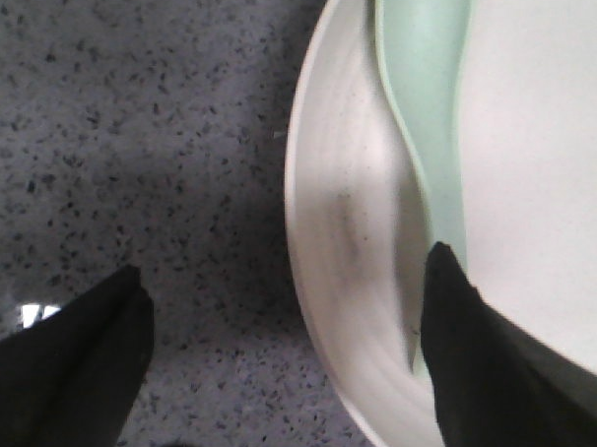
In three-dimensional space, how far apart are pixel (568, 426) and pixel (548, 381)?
8 mm.
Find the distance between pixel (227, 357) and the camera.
167 mm.
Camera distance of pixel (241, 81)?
160 mm.
